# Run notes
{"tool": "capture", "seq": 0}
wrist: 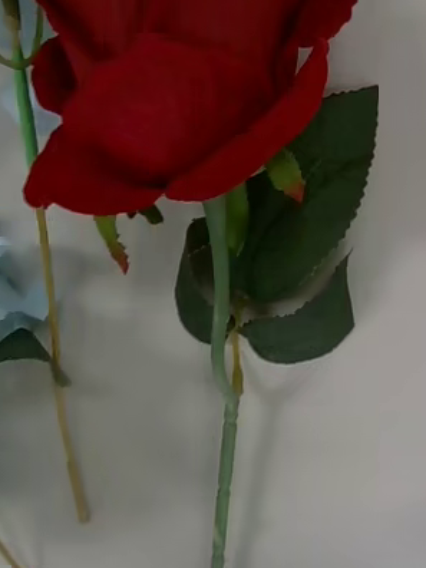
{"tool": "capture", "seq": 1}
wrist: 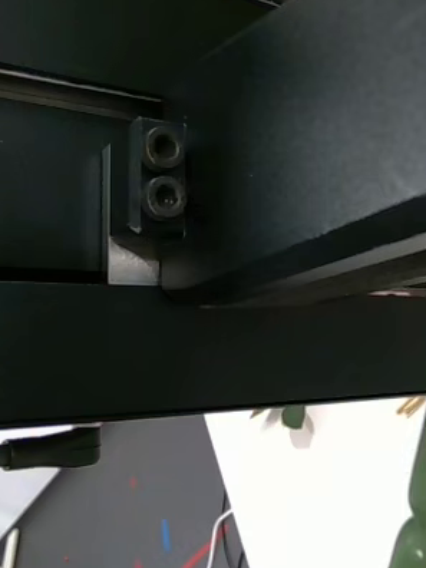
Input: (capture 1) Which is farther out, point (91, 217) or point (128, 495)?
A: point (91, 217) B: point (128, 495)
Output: B
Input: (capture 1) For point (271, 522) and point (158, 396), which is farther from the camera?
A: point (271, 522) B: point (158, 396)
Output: A
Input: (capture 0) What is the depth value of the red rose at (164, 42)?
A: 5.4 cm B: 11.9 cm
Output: B
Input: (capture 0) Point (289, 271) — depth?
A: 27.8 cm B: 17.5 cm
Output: B
